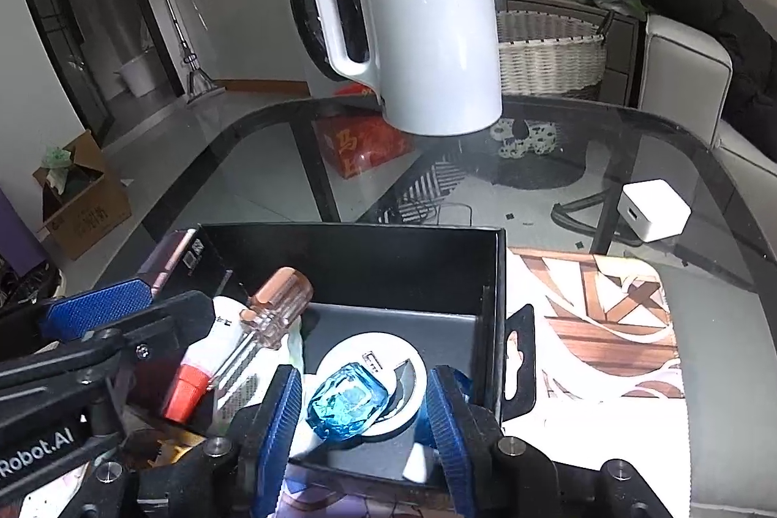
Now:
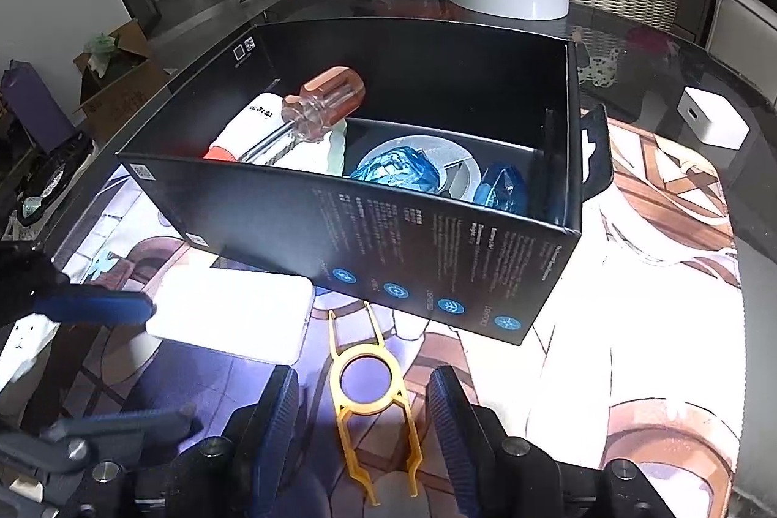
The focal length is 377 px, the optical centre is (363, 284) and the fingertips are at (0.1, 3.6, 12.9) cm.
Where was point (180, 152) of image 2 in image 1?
[155, 375]
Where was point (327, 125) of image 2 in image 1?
[283, 331]
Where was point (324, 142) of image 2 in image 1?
[282, 347]
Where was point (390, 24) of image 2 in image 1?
[327, 227]
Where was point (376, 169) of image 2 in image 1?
[334, 400]
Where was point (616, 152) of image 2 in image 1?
[557, 294]
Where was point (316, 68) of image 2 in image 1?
[265, 269]
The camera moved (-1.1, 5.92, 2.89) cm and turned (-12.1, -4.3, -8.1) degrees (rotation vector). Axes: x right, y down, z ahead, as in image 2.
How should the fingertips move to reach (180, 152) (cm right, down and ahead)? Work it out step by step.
Same point in image 1: (155, 375)
Lens distortion: too large to triangulate
Estimated depth ≈ 16.4 cm
Right of the camera ≈ -9.1 cm
Down from the camera ≈ -6.6 cm
Offset = (right, down, depth) − fingertips = (-9.1, -6.6, 16.4) − (0.1, 3.6, 12.9) = (-9.2, -10.2, 3.5) cm
Between the fingers? no
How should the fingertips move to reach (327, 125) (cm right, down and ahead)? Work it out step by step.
Same point in image 1: (283, 331)
Lens distortion: too large to triangulate
Estimated depth ≈ 18.1 cm
Right of the camera ≈ -1.8 cm
Down from the camera ≈ -8.2 cm
Offset = (right, down, depth) − fingertips = (-1.8, -8.2, 18.1) − (0.1, 3.6, 12.9) = (-1.9, -11.8, 5.2) cm
Between the fingers? no
